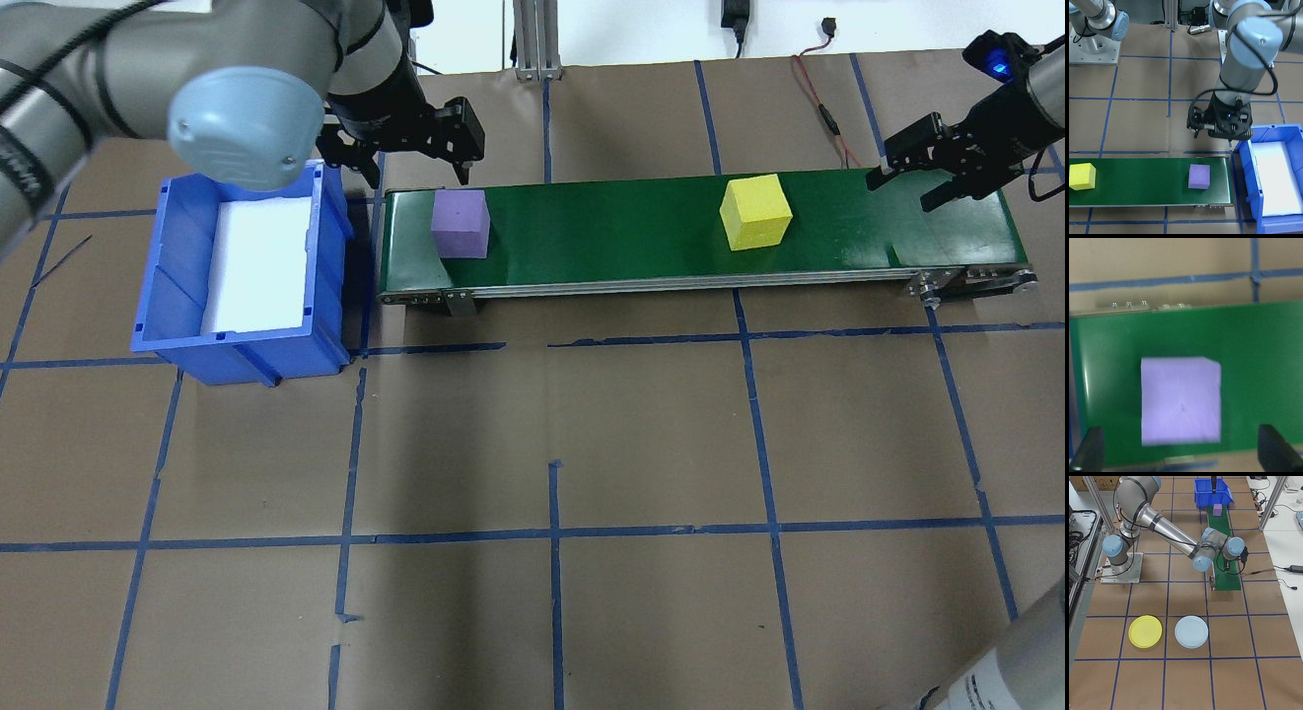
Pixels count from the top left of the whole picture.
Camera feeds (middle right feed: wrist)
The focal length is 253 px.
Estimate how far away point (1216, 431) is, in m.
0.233
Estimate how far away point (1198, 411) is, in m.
0.229
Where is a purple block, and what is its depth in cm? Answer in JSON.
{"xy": [1180, 400], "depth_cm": 22.8}
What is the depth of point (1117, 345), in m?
0.238
